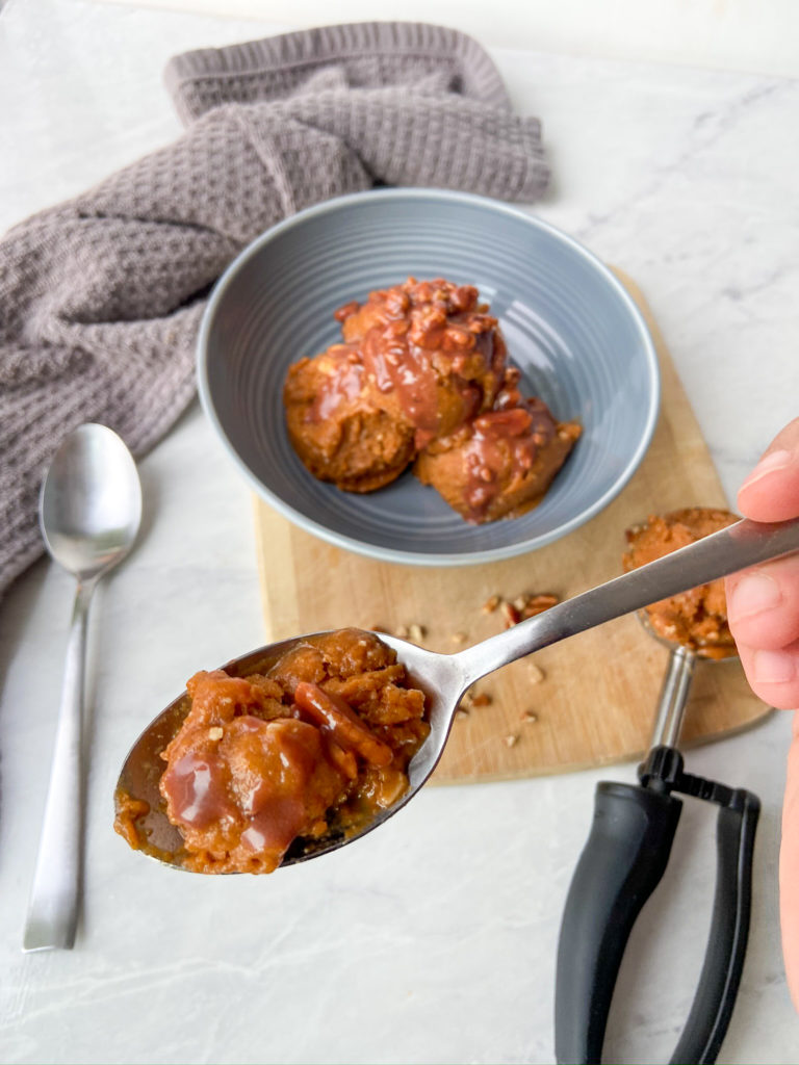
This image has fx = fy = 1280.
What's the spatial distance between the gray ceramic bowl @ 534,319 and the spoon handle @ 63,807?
About 24.9 centimeters
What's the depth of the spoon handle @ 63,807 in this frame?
About 40.4 centimeters
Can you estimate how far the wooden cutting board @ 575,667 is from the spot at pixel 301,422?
About 12.9 centimeters
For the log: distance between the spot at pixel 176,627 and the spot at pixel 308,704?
About 10.9 centimeters
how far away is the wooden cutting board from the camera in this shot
About 43.4 centimeters
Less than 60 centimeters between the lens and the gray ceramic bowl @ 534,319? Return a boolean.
True
